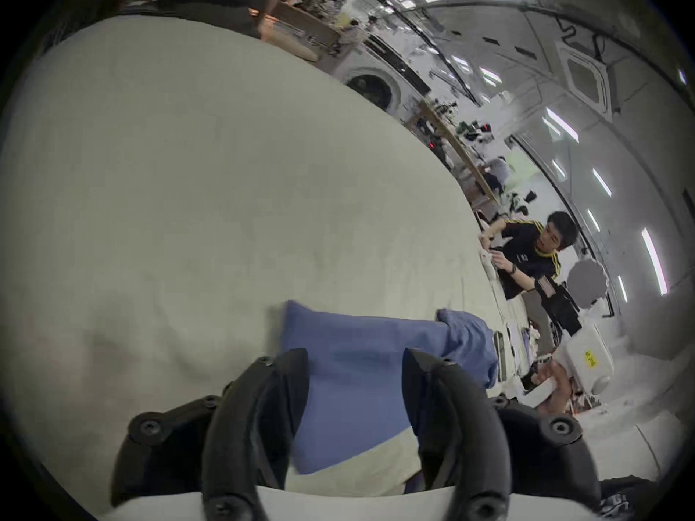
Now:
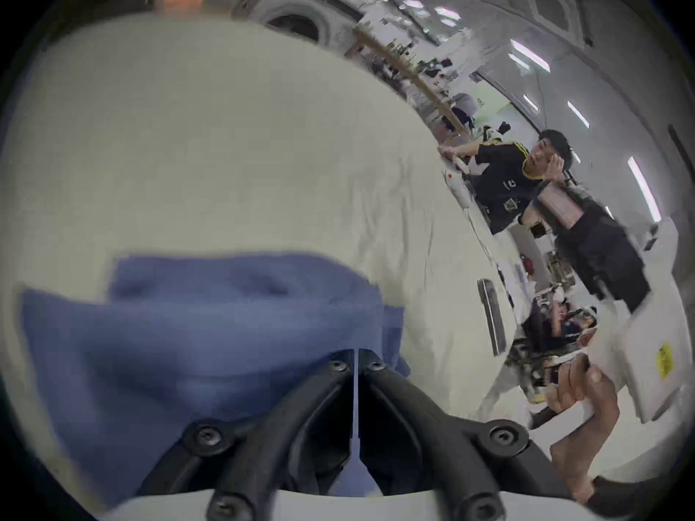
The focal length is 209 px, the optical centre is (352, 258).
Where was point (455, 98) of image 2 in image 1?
[490, 163]
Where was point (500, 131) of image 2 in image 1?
[527, 199]
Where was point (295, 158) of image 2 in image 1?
[427, 253]
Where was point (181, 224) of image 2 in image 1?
[403, 285]
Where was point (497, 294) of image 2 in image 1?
[504, 343]
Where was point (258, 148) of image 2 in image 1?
[416, 246]
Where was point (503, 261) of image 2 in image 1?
[512, 322]
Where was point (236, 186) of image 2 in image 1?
[415, 269]
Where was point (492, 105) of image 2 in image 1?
[523, 172]
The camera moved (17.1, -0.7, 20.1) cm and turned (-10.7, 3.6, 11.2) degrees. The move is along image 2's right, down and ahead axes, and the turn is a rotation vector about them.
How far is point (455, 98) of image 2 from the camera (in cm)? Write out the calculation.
Match in image 1: (490, 163)
Lens distortion: too large to triangulate
Estimated depth ≈ 282.3 cm
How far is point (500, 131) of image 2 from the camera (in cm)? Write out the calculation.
Match in image 1: (527, 199)
Lens distortion: too large to triangulate
Estimated depth ≈ 273.6 cm
